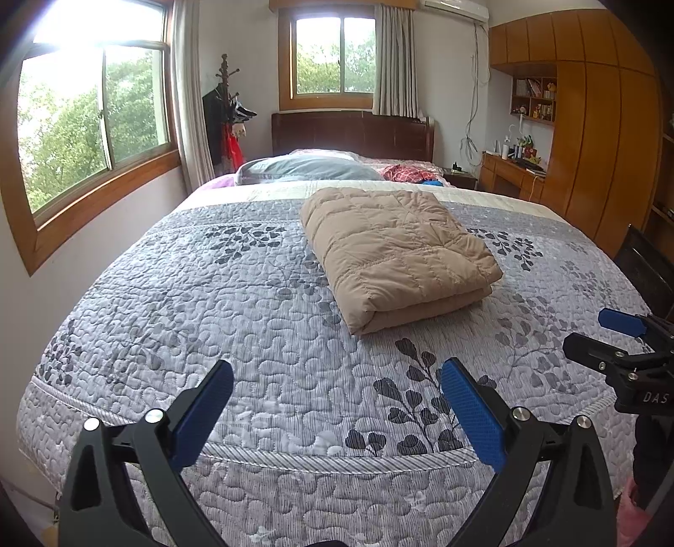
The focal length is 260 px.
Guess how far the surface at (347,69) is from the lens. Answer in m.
It's 2.1 m away.
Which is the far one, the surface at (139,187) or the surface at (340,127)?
The surface at (340,127), I'd say.
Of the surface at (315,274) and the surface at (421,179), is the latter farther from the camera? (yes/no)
yes
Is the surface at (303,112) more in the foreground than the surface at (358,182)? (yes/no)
no
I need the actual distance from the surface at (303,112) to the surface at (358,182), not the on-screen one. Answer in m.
I get 2.1 m.
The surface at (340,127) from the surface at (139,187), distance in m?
Around 2.0 m.
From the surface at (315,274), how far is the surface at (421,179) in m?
My estimate is 1.6 m.
